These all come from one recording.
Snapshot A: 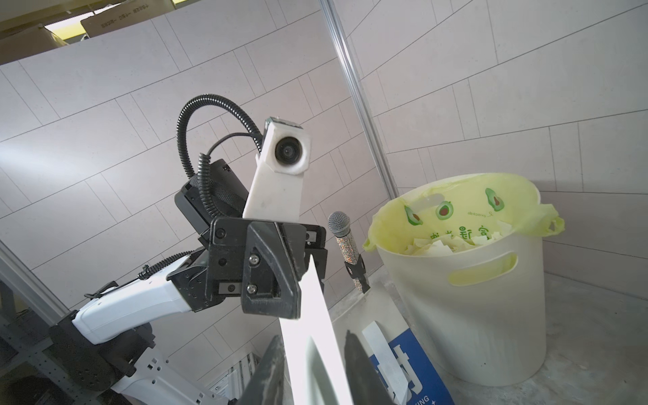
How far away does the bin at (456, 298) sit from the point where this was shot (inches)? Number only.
13.5

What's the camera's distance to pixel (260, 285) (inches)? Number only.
6.7

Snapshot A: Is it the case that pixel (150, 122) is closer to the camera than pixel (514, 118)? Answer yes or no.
no

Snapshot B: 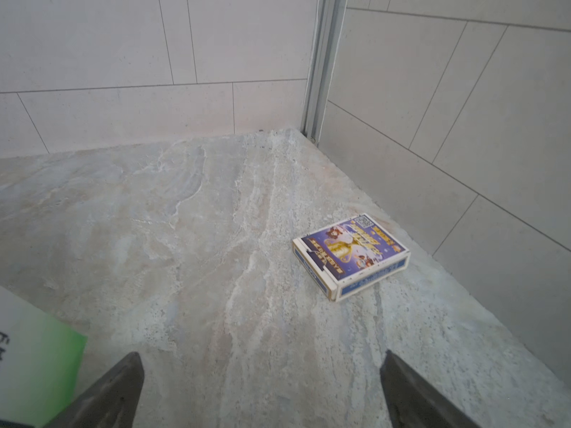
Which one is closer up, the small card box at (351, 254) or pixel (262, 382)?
pixel (262, 382)

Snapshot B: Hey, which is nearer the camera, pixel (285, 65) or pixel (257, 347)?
pixel (257, 347)

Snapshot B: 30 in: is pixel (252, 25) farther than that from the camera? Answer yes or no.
no

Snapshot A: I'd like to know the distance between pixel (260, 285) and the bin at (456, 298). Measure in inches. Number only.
12.4

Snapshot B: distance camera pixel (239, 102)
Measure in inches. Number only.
17.6

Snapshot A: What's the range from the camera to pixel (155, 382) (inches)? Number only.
15.4

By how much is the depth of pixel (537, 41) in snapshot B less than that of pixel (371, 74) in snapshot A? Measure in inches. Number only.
19.9

